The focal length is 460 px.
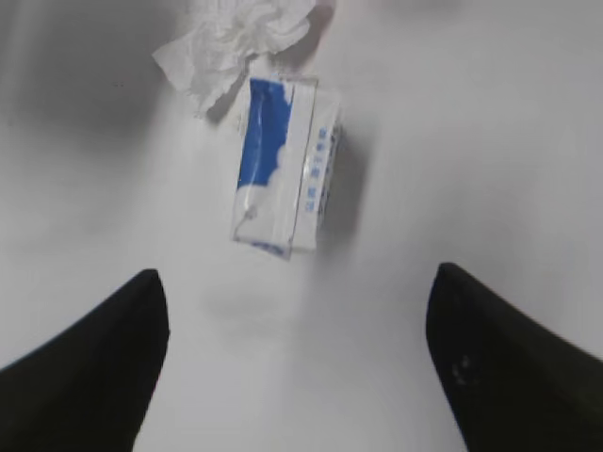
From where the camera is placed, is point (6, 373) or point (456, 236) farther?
point (456, 236)

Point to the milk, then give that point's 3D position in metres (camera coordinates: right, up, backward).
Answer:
[284,169], at (-0.007, 0.015, -0.177)

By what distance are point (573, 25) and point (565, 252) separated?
0.130m

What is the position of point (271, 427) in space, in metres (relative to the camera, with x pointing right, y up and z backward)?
(-0.020, -0.137, -0.291)

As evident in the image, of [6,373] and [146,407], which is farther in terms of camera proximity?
[146,407]

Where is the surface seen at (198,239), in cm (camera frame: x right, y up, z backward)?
(-6.4, -1.9, -28.3)

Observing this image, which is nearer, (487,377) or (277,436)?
(487,377)

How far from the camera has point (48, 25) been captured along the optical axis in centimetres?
27.7

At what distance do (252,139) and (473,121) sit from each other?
0.154 meters

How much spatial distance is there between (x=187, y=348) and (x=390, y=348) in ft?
0.411

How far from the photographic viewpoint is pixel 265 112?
17.6cm

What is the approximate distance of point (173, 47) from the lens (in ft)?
0.846

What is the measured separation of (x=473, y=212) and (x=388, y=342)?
0.094 meters

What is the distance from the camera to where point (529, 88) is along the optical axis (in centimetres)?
26.8

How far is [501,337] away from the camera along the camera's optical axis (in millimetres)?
84

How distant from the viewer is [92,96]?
279 mm

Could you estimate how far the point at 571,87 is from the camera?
267 millimetres

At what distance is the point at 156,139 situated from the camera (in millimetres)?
280
